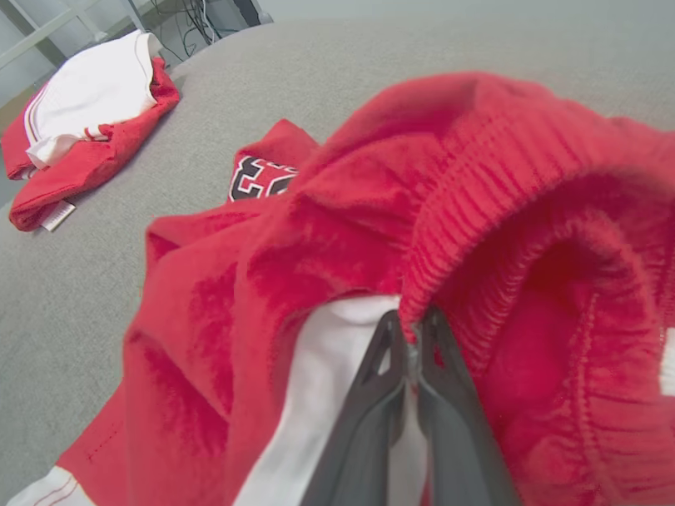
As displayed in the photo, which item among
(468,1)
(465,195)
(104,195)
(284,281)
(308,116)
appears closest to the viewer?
(465,195)

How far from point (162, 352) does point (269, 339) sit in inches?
1.60

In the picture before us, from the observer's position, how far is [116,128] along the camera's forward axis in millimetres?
371

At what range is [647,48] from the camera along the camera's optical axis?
0.659 ft

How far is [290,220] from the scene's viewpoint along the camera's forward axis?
10.0 centimetres

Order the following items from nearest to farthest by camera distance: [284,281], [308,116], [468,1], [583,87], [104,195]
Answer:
[284,281] → [583,87] → [308,116] → [104,195] → [468,1]

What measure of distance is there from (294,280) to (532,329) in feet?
0.197

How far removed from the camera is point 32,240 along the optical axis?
0.358 metres

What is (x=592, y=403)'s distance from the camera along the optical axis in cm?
8.1

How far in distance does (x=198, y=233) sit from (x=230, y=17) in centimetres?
186.9

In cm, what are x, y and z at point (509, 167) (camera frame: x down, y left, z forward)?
(-1.6, -3.2, 7.4)

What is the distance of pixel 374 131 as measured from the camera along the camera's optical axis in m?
0.099

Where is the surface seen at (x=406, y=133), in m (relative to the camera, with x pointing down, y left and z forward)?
(-0.028, -0.016, 0.096)

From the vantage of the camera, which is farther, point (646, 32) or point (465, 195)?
point (646, 32)

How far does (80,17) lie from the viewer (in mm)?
2306

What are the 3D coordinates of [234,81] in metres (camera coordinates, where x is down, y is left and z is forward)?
(-0.151, 0.089, 0.393)

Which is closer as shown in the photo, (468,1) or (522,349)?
(522,349)

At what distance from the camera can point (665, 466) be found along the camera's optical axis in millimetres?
72

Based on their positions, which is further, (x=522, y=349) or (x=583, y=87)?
(x=583, y=87)

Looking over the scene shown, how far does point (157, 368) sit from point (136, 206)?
0.697 feet

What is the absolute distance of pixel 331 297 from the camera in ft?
0.328

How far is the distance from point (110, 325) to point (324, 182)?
0.186 m

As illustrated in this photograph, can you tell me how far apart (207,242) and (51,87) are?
0.401 meters
